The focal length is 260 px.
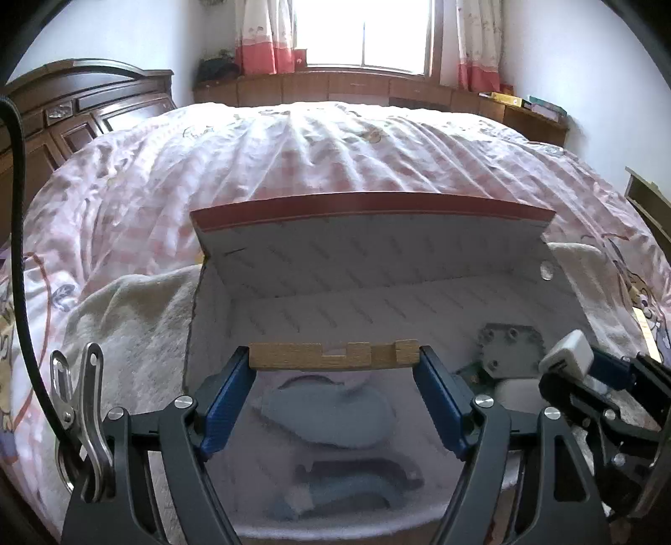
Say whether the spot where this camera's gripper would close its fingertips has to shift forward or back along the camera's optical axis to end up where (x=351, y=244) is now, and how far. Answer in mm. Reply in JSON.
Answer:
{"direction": "forward", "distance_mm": 35}

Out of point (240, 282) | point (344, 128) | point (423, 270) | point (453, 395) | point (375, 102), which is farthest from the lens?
point (375, 102)

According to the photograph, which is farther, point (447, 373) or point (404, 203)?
point (404, 203)

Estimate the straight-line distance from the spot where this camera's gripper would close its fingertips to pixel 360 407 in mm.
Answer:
42

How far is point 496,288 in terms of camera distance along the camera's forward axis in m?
0.211

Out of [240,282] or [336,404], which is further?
[240,282]

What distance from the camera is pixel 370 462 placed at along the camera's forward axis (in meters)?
0.117

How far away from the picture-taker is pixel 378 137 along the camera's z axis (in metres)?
0.379

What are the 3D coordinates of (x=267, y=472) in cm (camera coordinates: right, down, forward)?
(-4.1, 11.4, 11.9)

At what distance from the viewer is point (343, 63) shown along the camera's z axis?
6.031 ft

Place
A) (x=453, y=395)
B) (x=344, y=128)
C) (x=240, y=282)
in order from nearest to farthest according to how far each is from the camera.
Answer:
(x=453, y=395), (x=240, y=282), (x=344, y=128)

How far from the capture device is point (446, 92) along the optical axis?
169.1 centimetres

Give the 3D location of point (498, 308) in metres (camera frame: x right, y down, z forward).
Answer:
(0.145, 0.024, 0.197)

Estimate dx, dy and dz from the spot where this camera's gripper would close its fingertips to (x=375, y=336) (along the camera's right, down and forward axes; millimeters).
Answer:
(28, 5, 50)

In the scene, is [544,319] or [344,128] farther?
[344,128]

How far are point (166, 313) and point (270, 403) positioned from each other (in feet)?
0.407

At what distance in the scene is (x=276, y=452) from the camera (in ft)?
0.422

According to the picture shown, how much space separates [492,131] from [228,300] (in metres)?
1.241

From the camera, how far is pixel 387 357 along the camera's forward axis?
10.5cm

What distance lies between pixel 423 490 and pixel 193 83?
2533 millimetres

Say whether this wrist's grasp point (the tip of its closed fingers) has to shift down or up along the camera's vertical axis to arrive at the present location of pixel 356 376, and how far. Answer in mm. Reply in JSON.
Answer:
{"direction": "down", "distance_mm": 26}

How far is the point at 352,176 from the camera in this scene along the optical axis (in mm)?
304

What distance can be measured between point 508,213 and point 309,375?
0.182 metres

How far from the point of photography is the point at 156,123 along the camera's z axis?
1.759 feet

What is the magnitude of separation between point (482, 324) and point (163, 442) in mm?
218

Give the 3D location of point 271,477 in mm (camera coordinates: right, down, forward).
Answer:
(-39, 117, 118)

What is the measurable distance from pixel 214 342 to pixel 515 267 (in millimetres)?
272
